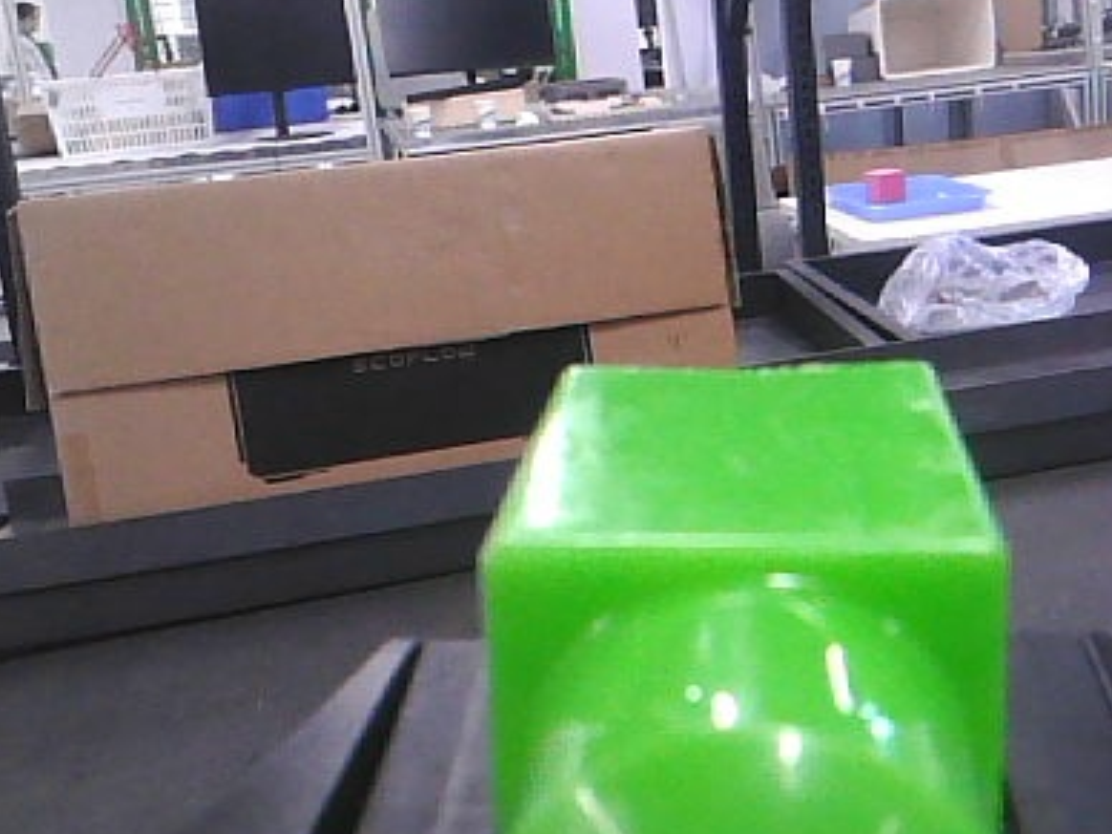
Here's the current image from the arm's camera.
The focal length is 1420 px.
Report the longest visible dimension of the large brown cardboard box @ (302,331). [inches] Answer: Approximately 17.8 inches.
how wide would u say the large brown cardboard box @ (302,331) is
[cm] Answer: Close to 20.8 centimeters.
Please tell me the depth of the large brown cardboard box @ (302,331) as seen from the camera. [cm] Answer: I'd estimate 93.3 centimeters.
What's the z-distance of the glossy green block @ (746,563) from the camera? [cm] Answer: It's roughly 8.5 centimeters from the lens.
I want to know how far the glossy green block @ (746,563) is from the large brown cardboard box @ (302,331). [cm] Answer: Around 89.2 centimeters, point to point.
